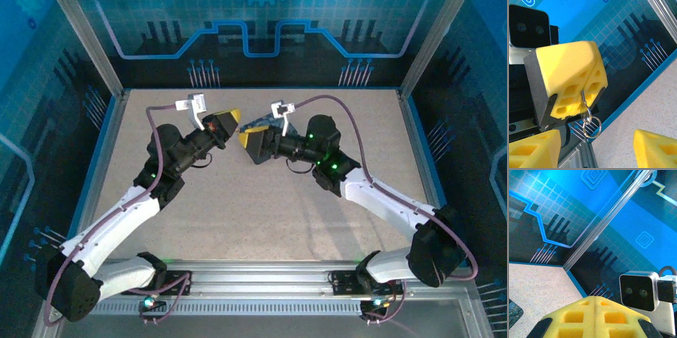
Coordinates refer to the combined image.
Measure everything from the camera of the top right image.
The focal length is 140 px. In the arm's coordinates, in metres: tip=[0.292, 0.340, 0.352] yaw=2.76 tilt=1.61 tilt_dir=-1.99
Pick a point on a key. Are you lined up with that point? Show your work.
Key: at (584, 98)
Where the gripper would land if lowered vertically: (596, 136)
Offset right in the picture: about 0.005 m (measured parallel to the ground, though from here the point appears left of the landing spot)
Offset up in the picture: about 0.019 m
Picture right, in the arm's axes = (cos(yaw), sin(yaw)) = (cos(2.76), sin(2.76)) = (-0.928, 0.372)
Picture up, in the arm's axes = (-sin(yaw), cos(yaw)) = (-0.372, -0.928)
Move = offset right * picture right + offset up * picture up = 0.005 * (-0.928, 0.372) + 0.019 * (-0.372, -0.928) = (-0.012, -0.016) m
Goal = tip + move = (0.292, 0.340) + (-0.012, -0.016) = (0.280, 0.324) m
Length of the move = sqrt((-0.012)^2 + (-0.016)^2) = 0.02000 m
Lined up (within 0.02 m)? 0.02000 >= 0.02, so no
